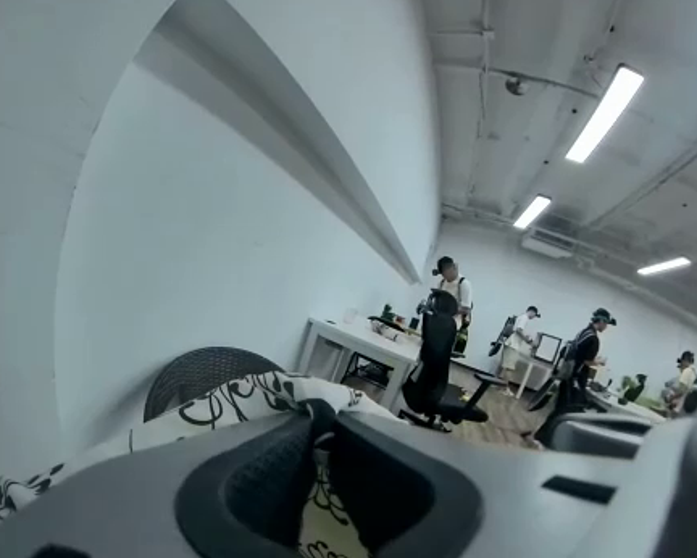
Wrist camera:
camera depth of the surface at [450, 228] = 17.0 ft
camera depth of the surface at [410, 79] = 4.5 ft
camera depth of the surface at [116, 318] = 1.4 ft
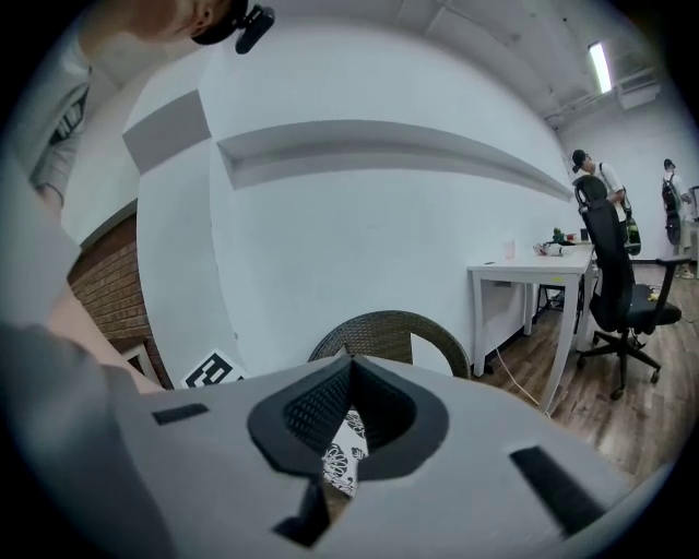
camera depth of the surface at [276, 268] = 2.2 ft
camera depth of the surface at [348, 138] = 2.2 ft
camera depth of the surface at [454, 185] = 2.7 ft
